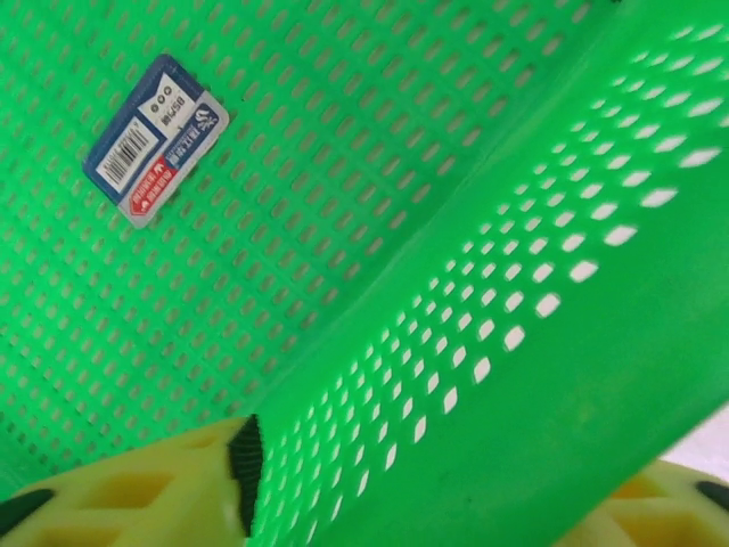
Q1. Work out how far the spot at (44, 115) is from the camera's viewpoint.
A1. approx. 178mm

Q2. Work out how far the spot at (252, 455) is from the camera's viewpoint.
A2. approx. 88mm

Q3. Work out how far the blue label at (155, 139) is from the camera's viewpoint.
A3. approx. 169mm

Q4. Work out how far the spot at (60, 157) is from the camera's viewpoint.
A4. approx. 180mm

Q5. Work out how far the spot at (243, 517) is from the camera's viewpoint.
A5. approx. 83mm

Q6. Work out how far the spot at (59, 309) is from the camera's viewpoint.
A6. approx. 190mm

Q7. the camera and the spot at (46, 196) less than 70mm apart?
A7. no

